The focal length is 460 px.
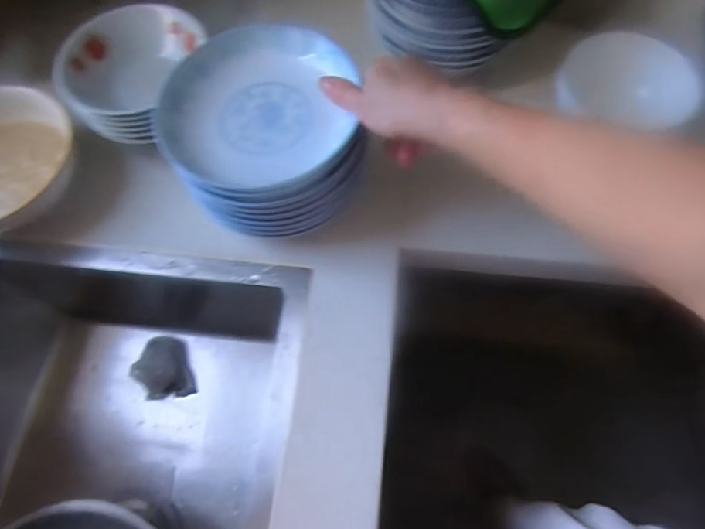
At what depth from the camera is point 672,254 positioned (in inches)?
8.72

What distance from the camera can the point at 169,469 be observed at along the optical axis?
0.572 m

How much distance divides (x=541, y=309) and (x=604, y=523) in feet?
1.792

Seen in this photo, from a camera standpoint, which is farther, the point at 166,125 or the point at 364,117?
the point at 166,125

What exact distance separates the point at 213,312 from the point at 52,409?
0.772 ft

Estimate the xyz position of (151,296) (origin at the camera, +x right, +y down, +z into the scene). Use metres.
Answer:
(-0.282, 0.045, 0.641)

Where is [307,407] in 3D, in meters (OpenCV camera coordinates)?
(-0.041, 0.130, 0.414)

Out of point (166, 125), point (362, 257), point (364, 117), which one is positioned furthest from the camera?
point (362, 257)

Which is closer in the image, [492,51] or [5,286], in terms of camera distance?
[492,51]

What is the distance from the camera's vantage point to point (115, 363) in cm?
61.9

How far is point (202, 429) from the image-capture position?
1.927 ft

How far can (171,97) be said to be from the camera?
41.0cm

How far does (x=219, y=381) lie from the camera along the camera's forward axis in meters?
0.600

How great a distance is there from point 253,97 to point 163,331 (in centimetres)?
37.7

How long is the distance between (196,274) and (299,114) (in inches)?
7.35

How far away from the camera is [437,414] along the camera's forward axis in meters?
0.961

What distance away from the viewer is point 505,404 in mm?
946

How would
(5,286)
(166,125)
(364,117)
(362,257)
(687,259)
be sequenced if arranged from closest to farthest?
(687,259) < (364,117) < (166,125) < (362,257) < (5,286)

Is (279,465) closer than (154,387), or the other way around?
(279,465)

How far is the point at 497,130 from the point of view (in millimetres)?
284

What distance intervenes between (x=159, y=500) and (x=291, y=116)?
476 mm

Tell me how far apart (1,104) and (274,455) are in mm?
451

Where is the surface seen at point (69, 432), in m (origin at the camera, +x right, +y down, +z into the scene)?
(-0.365, 0.217, 0.591)
